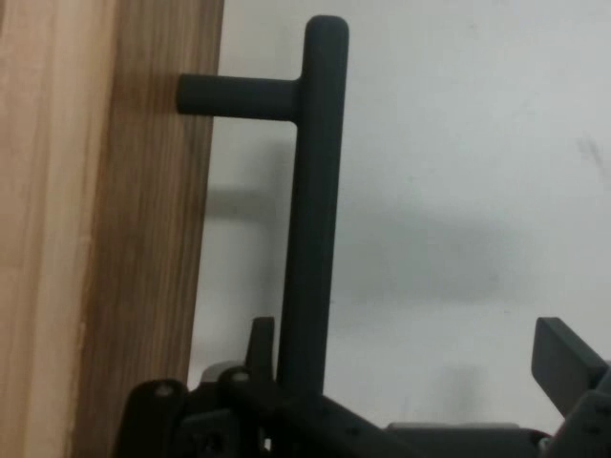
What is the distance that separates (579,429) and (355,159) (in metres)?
0.17

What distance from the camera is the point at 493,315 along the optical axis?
0.24 meters

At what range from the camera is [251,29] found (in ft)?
0.87

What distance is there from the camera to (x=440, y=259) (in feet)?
0.81

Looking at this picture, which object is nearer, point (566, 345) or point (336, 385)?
point (566, 345)

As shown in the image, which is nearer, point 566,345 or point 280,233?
point 566,345

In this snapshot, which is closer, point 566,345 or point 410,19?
point 566,345

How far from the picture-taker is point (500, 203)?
0.25 m

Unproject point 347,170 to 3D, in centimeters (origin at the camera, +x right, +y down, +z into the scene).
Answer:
(1.9, -2.6, 25.5)

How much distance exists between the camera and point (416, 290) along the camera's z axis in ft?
0.81

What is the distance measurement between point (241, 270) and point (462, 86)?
12.8 cm

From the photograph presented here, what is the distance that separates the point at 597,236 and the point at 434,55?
0.10 metres

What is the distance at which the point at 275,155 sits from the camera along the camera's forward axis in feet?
0.85

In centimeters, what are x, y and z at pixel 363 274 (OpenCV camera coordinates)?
(2.5, 2.0, 24.8)

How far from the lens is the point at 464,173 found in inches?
9.92

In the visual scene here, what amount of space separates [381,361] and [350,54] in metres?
0.14

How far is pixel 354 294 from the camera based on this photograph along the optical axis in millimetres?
248

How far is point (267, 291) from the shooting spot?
0.25 metres

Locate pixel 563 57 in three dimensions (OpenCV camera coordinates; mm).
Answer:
(114, -76, 258)

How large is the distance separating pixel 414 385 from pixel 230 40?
0.568 ft

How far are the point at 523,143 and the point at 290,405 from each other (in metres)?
0.19
